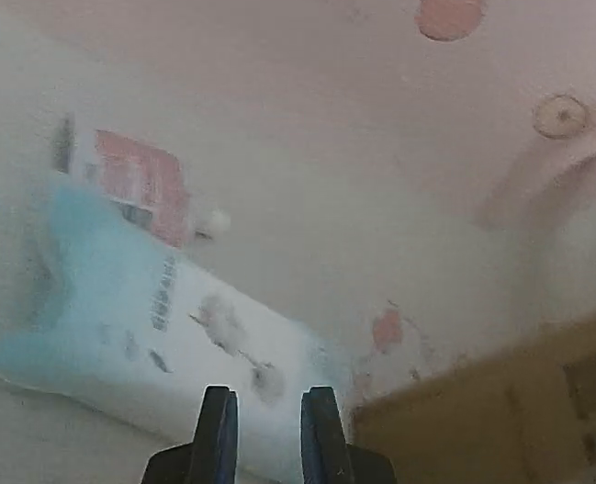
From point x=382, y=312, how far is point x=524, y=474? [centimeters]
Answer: Roughly 20.2 cm.
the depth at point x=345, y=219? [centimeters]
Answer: Roughly 42.5 cm.
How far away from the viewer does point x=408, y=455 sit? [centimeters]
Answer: Roughly 26.6 cm.
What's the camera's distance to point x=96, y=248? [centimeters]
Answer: Roughly 20.1 cm.
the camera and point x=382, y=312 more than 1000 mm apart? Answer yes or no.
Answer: No.
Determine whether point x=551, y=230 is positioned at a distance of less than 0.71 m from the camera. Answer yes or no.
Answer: Yes.
